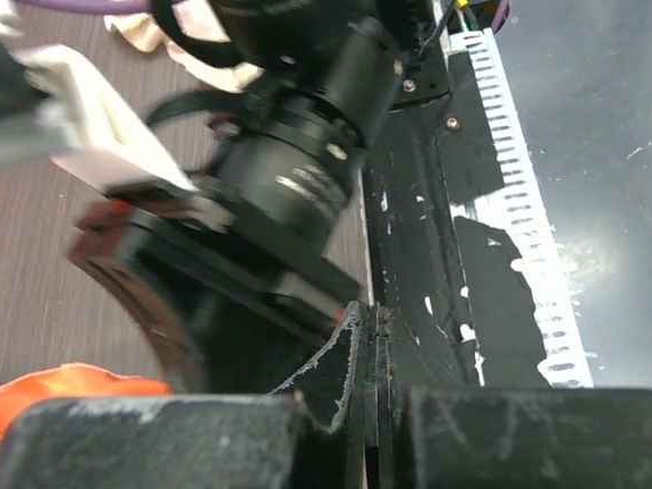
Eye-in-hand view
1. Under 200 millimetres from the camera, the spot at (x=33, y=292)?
no
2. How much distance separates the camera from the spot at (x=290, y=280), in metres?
0.17 metres
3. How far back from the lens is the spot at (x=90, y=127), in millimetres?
141 millimetres
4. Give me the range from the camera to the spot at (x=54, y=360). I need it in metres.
0.42 metres
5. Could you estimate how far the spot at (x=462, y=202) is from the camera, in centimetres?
38 centimetres
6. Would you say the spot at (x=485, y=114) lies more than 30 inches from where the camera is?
no
